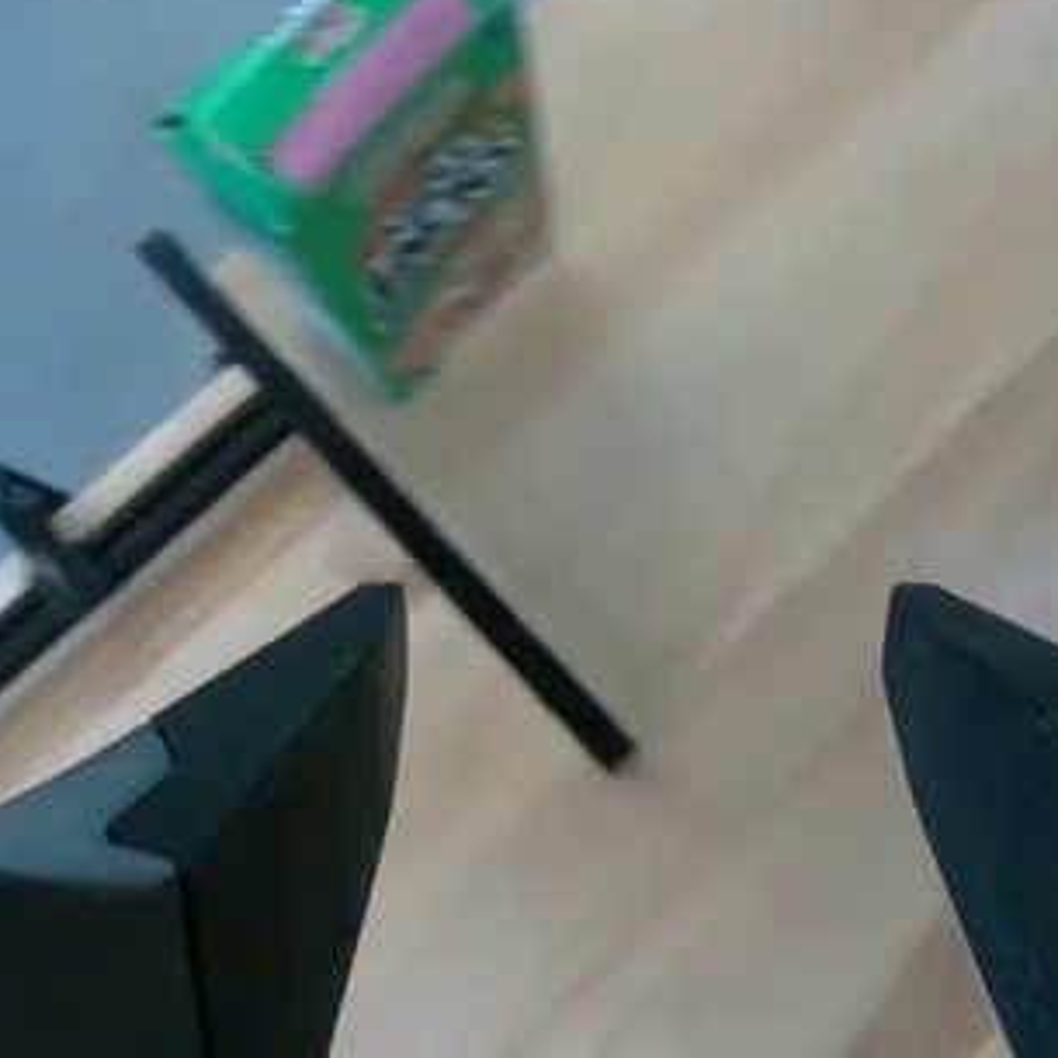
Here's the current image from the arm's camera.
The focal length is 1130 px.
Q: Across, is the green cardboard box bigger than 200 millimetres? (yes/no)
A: No
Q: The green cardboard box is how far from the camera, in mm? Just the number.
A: 234
